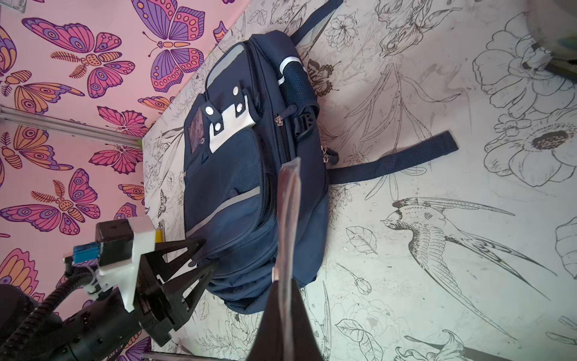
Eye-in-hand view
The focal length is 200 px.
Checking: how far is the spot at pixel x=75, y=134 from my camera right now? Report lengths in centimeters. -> 72.4 cm
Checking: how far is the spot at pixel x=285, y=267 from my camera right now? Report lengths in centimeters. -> 9.0 cm
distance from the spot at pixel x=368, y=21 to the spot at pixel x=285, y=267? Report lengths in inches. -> 14.5 in
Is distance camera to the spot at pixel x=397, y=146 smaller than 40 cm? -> yes
